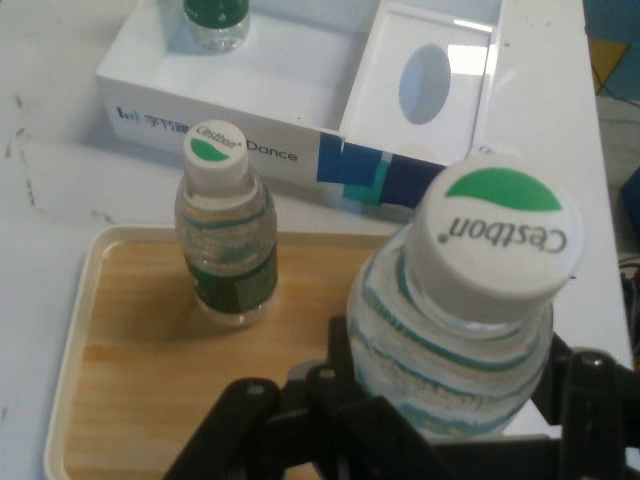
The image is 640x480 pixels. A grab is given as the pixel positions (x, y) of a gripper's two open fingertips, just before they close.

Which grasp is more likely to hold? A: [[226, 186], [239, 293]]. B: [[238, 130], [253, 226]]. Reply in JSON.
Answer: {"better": "B", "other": "finger_hits_object"}

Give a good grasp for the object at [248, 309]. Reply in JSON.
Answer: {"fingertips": [[154, 189], [286, 176]]}

